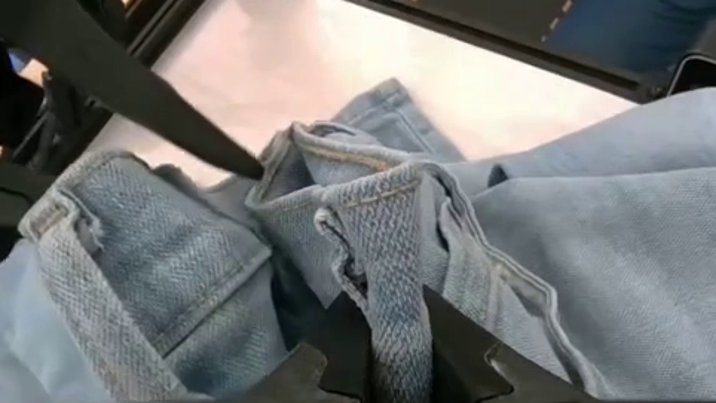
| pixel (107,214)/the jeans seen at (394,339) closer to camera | The jeans seen at (394,339) |
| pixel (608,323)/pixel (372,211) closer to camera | Pixel (372,211) |
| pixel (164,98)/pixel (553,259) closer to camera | Pixel (164,98) |
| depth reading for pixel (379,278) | 0.08 metres |
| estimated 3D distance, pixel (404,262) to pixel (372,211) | 0.01 metres |
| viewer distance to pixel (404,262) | 0.08 metres |
